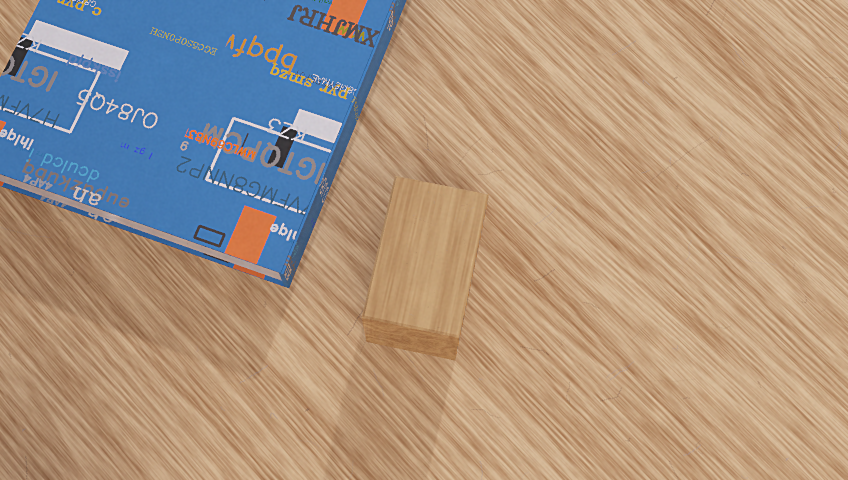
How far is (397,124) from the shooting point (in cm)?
52.0

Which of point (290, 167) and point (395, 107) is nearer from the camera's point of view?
point (290, 167)

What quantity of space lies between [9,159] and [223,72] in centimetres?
9.8

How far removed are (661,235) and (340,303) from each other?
144mm

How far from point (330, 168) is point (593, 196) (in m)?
0.117

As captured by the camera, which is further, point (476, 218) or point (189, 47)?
point (189, 47)

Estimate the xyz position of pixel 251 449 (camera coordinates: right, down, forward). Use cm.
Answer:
(-7.2, 8.7, 47.6)

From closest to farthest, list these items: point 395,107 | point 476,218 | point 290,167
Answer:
point 476,218 → point 290,167 → point 395,107

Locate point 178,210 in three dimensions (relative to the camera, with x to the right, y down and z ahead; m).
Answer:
(-0.103, -0.012, 0.482)

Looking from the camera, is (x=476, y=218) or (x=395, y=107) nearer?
(x=476, y=218)

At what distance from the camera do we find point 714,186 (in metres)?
0.512

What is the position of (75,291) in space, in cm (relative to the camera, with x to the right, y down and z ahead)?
(-15.1, 2.2, 49.6)

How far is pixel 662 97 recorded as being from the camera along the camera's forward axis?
1.721ft

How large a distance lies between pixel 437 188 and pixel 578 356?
97mm

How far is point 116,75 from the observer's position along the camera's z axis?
0.500 metres

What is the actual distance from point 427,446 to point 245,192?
13.1 centimetres

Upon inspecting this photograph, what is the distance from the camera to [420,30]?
0.534m

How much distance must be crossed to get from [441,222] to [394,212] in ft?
0.063

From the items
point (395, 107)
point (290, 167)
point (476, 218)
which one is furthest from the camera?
point (395, 107)

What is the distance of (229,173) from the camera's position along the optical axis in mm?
487

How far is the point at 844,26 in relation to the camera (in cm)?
53.6

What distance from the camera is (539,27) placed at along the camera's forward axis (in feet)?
1.754

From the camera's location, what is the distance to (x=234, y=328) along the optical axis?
1.613 ft
